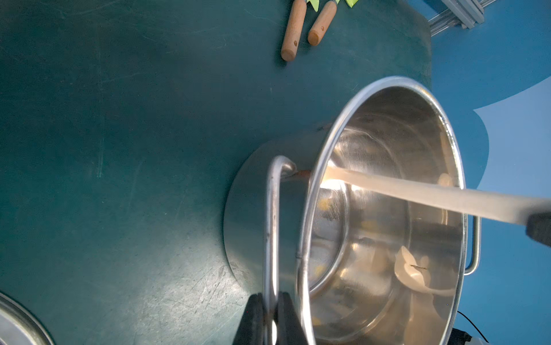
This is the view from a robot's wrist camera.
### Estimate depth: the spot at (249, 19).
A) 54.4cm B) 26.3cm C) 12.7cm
B) 26.3cm

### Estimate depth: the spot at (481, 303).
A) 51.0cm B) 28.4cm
A) 51.0cm

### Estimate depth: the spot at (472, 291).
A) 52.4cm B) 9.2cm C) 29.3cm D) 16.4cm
A) 52.4cm

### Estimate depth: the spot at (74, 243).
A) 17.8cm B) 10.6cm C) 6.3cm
A) 17.8cm

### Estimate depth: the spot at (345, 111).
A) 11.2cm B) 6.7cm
A) 11.2cm

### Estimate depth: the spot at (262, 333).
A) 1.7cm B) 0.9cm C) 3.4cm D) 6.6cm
D) 6.6cm

